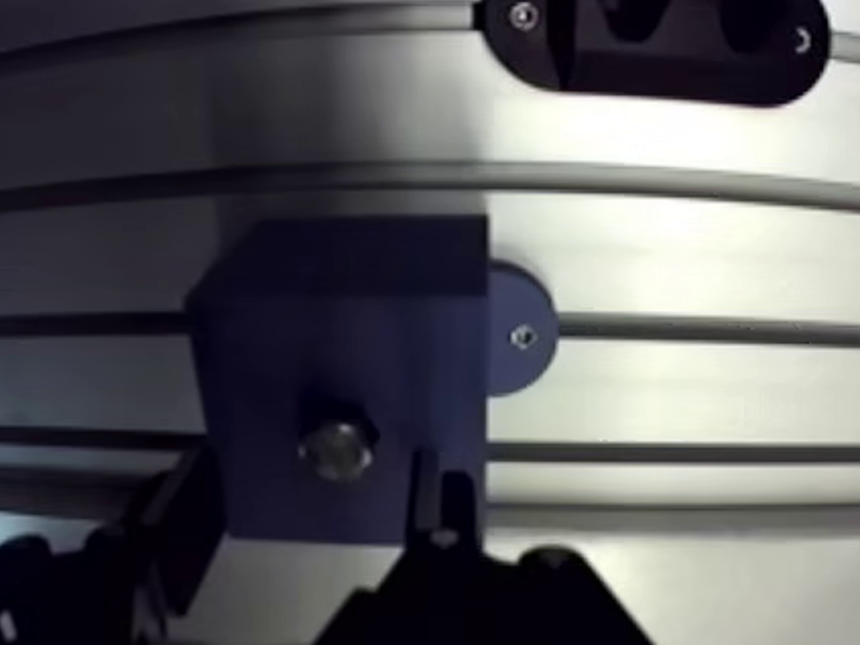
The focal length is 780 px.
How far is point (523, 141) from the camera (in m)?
0.227
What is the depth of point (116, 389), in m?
0.277
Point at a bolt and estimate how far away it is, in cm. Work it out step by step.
Location: (336, 446)
Edges: (315, 427), (361, 473)
Size in pixels = √((361 − 315)² + (473 − 427)²) = 65 px
True size ≈ 1.6 cm
Depth = focal length × true size ÷ size in pixels = 780 × 1.6 ÷ 65 = 19.2 cm
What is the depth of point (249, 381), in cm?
19.0
